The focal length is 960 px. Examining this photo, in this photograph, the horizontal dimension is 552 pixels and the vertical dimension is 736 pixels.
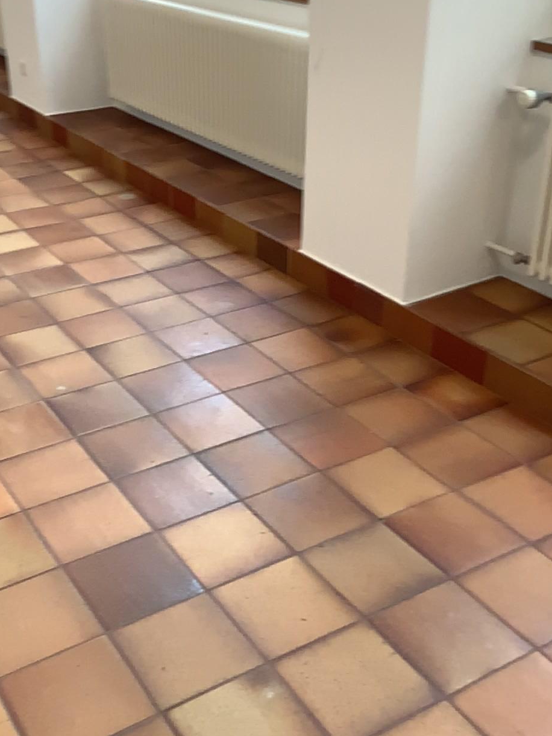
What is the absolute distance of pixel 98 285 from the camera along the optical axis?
12.1 feet

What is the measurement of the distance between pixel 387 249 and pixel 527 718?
179 centimetres

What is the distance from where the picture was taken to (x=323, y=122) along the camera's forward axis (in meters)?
3.24

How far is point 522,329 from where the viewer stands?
123 inches

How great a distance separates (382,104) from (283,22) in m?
1.30

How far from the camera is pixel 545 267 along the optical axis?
10.4ft

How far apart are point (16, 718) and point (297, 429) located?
1217 millimetres

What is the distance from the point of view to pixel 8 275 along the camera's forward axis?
12.4ft

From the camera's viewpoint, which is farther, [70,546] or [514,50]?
[514,50]

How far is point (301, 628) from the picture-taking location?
2.07m

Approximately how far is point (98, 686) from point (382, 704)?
0.56 m

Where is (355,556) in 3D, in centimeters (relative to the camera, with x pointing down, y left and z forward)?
(45, -19, 229)

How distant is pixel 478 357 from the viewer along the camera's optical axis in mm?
3103

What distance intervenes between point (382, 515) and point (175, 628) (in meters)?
0.64

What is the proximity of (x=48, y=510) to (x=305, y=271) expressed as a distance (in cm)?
172

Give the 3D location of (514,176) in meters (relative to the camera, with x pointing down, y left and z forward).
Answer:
(-0.65, -0.81, 3.30)

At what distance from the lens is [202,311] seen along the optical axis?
11.4 ft

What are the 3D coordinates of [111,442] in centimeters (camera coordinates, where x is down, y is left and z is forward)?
(21, 47, 270)

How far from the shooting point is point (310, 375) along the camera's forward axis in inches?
121
